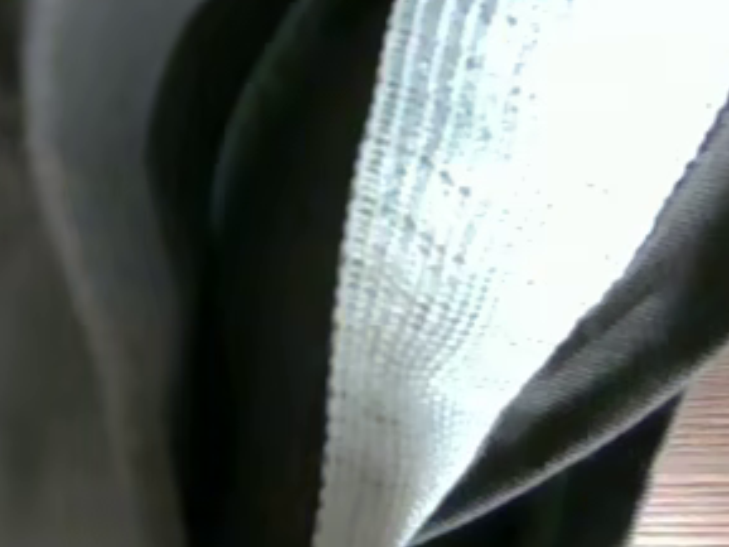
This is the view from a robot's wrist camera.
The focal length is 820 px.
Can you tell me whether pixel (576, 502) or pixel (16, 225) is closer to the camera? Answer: pixel (16, 225)
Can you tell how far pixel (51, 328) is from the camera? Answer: 16.3 cm
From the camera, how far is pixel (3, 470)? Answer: 16.5 cm
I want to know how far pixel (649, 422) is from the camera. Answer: 18.9 cm
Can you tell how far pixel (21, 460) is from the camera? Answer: 16.5 cm
